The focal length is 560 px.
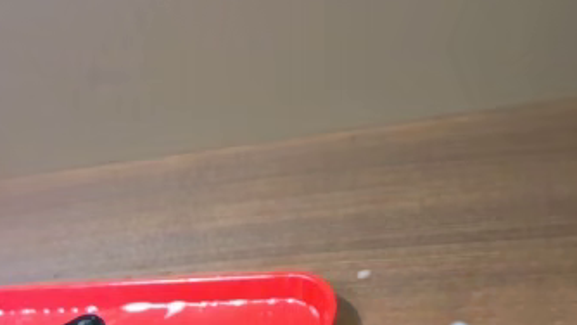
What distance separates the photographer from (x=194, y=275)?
0.48m

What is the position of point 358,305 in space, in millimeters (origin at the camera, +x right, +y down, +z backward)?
(49, 97, -384)

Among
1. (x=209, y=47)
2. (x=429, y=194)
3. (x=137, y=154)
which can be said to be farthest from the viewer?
(x=137, y=154)

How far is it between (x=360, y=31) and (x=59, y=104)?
0.39 meters

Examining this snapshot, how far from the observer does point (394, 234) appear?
44.2 cm

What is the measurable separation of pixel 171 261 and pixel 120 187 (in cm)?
20.6

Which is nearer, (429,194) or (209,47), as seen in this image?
(429,194)

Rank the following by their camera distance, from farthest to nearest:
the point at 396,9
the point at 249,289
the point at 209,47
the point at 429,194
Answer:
the point at 209,47 → the point at 396,9 → the point at 429,194 → the point at 249,289

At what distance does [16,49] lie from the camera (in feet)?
2.30

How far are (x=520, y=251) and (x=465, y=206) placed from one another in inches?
2.90

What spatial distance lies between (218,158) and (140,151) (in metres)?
0.11

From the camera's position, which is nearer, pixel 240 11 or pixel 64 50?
pixel 240 11

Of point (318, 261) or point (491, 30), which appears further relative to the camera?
point (491, 30)

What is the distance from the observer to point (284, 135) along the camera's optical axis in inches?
26.05

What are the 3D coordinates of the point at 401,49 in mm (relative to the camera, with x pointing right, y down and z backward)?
(118, -118, -569)

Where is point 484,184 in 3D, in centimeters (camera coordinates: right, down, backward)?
(16.9, 1.9, -46.5)

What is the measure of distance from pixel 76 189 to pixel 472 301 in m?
0.52

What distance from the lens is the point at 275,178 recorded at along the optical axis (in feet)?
1.92

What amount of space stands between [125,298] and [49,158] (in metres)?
0.38

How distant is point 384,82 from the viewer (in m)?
0.59

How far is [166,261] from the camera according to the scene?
0.51 meters

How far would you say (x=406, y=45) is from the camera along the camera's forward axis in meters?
0.57

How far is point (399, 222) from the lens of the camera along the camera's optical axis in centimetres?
45.5
